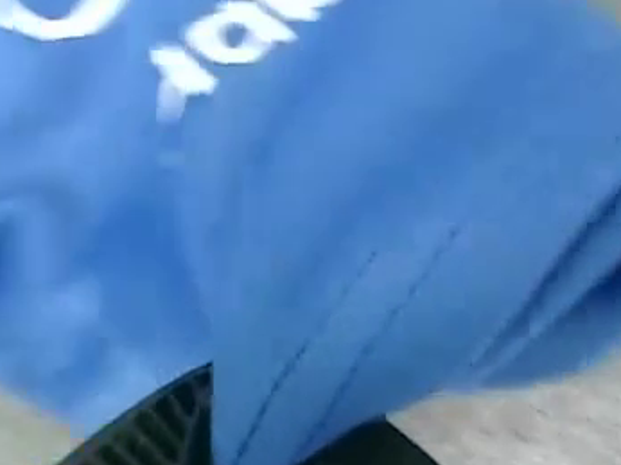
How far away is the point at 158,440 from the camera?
110 millimetres

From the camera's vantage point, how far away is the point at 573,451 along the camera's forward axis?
9.05 inches

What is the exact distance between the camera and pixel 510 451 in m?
0.230

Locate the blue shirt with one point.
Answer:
(320,198)

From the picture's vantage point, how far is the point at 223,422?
114 millimetres

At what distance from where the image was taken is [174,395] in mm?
120

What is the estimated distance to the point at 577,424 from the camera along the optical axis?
22.6 centimetres

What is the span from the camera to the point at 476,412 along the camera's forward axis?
0.225 metres

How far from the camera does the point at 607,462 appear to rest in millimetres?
231
